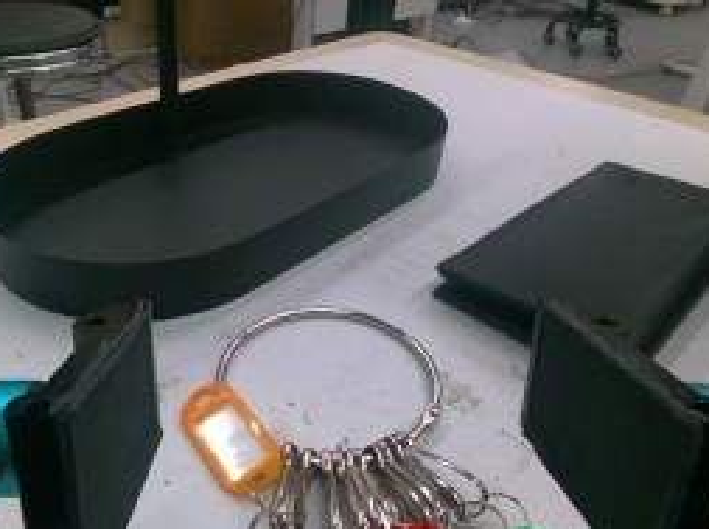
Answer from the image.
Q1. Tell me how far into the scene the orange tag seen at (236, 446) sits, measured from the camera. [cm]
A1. About 21.1 cm.

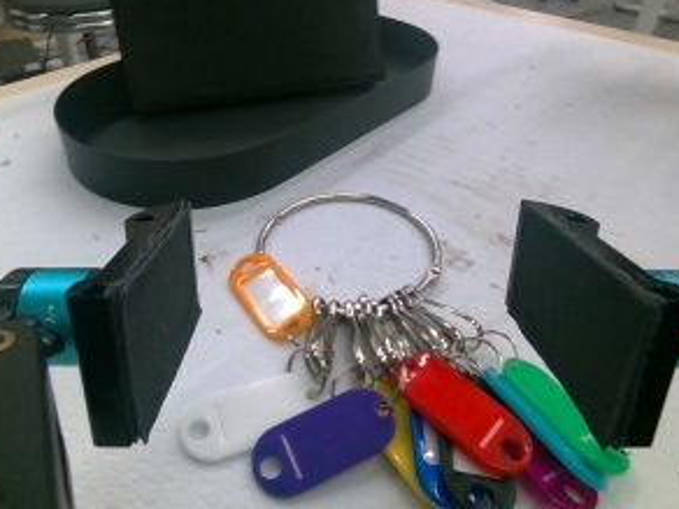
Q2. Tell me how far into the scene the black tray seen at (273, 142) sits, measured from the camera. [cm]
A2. About 26.6 cm.

